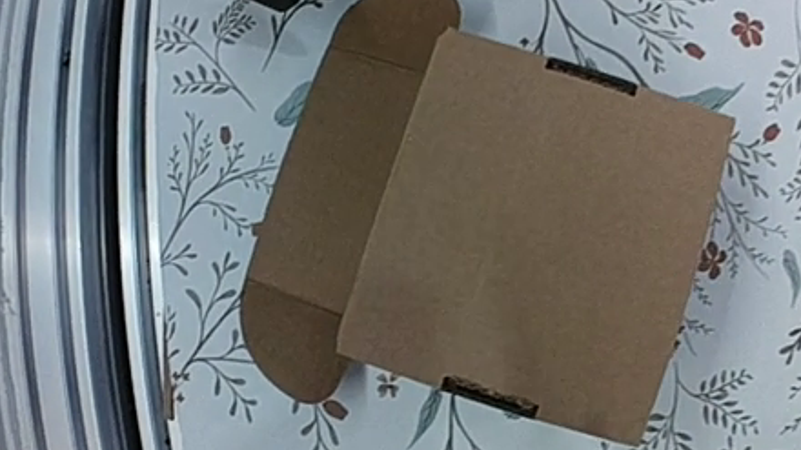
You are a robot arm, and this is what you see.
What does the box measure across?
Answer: Best guess: 0.109 metres.
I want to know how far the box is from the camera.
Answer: It's 0.189 metres away.
